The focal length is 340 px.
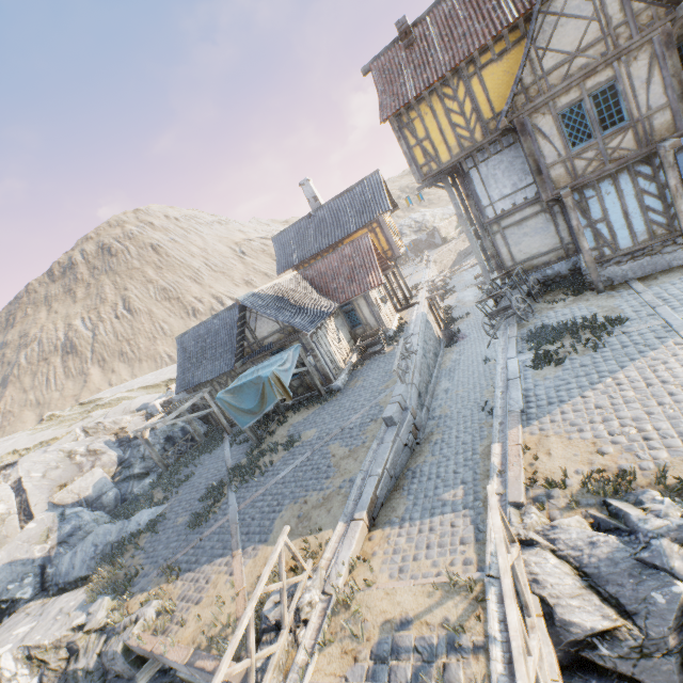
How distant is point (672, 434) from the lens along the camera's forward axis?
6.30 metres

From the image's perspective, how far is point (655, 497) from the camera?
17.1ft

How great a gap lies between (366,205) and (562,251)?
13.9 metres

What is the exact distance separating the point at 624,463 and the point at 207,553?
1091 cm

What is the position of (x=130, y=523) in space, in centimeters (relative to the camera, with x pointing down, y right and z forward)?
(770, -893, 1446)

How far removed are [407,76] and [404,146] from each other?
2.72 meters

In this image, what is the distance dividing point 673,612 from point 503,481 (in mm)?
3092

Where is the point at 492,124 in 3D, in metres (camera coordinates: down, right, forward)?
(-8.66, 6.02, 13.62)

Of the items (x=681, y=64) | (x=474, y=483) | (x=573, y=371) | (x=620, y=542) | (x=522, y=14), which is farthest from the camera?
(x=522, y=14)

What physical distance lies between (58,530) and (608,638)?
19327 millimetres

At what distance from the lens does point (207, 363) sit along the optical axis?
20.2 metres

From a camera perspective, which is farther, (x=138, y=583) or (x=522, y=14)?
(x=522, y=14)

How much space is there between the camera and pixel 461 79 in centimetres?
1342

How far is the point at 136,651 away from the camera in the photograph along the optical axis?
8.48 meters

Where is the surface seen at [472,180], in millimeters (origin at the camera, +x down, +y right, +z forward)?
(-7143, 5814, 15188)

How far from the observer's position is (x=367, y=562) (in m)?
7.14

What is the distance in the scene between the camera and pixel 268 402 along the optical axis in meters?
14.5

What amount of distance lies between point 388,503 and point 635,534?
527 centimetres

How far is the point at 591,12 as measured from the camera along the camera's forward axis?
10.1 m

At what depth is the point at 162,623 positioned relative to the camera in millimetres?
8344

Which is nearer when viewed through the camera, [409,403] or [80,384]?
[409,403]

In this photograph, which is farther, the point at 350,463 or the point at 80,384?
the point at 80,384

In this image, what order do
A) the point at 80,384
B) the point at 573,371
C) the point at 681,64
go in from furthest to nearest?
the point at 80,384
the point at 681,64
the point at 573,371
